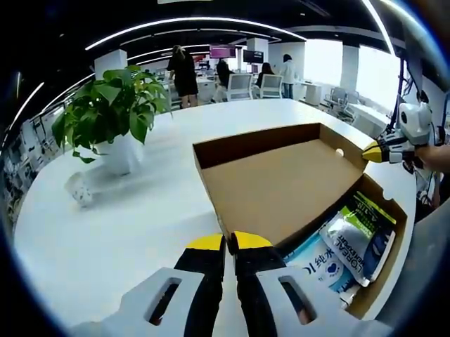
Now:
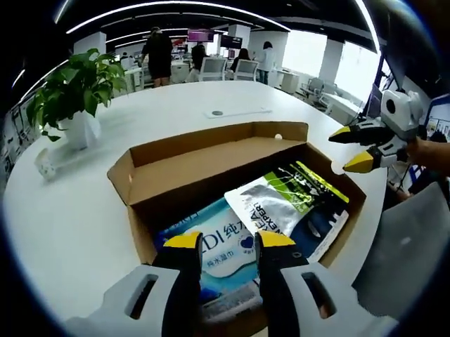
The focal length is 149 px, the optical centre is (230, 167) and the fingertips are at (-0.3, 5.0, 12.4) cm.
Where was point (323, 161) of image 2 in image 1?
[377, 190]
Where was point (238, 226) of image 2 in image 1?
[325, 256]
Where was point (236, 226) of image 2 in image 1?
[324, 256]
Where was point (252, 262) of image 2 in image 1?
[333, 283]
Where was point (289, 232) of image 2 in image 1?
[362, 256]
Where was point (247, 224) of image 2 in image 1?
[338, 254]
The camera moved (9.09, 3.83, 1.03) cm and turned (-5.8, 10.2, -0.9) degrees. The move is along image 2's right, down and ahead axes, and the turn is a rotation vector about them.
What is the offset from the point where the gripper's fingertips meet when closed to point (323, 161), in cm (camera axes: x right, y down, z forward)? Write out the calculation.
Match in image 1: (377, 190)
Lens distortion: too large to triangulate
Estimated depth ≈ 22.4 cm
Right of the camera ≈ 16.4 cm
Down from the camera ≈ -1.1 cm
Offset = (right, down, depth) - fingertips = (16.4, -1.1, 22.4) - (-0.3, 5.0, 12.4) = (16.7, -6.1, 10.0) cm
Is that point where the fingertips would close? no
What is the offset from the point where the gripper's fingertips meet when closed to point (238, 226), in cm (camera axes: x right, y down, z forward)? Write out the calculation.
Match in image 1: (325, 256)
Lens distortion: too large to triangulate
Estimated depth ≈ 16.9 cm
Right of the camera ≈ 1.0 cm
Down from the camera ≈ 7.1 cm
Offset = (right, down, depth) - fingertips = (1.0, 7.1, 16.9) - (-0.3, 5.0, 12.4) = (1.3, 2.1, 4.5) cm
Is that point where the fingertips would close? no
